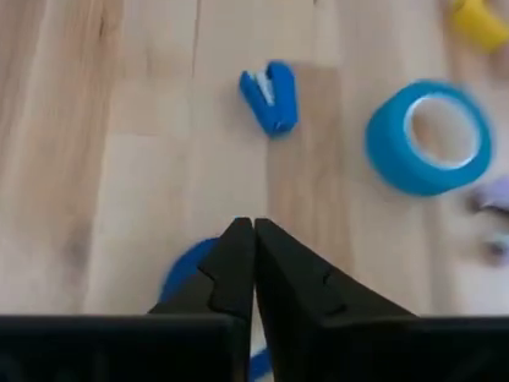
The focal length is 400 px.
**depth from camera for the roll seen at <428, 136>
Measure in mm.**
231mm.

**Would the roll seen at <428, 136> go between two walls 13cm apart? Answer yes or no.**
Yes.

